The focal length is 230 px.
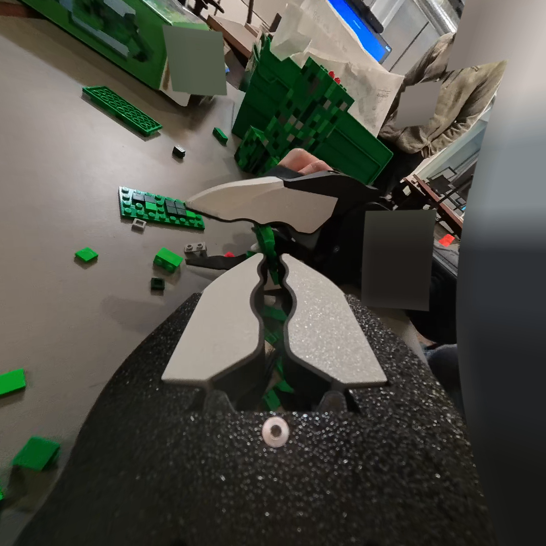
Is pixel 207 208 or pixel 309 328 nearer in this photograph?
pixel 309 328

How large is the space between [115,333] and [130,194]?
0.12 meters

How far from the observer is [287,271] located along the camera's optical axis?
0.11 m

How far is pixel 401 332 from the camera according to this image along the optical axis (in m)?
0.31

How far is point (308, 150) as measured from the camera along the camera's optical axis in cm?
30.5

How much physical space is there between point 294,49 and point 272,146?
0.399 ft

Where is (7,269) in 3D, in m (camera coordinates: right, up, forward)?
(-0.132, 0.002, 0.114)

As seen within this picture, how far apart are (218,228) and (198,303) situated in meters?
0.15

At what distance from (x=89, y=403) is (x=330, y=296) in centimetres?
11.7

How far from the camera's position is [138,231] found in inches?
6.71

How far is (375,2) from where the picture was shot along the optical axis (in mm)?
4652

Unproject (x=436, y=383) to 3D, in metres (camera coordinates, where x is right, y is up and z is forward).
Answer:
(0.045, -0.031, 0.064)

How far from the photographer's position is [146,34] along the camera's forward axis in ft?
0.90

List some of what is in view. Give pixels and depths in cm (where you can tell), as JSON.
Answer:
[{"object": "seated person", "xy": [436, 98]}, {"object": "green box", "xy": [103, 38], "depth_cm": 27.7}, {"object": "small green lego assembly", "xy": [266, 239], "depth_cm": 13.7}, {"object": "large green pixel-pattern build", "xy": [295, 118], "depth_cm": 25.9}, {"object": "table", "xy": [59, 176], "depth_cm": 15.9}, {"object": "long green plate", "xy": [121, 109], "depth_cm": 23.7}]

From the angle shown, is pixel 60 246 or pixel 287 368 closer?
pixel 287 368

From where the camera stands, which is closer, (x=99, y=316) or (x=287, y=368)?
(x=287, y=368)

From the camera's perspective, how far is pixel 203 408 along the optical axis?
2.37 inches

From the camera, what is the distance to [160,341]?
2.91 inches
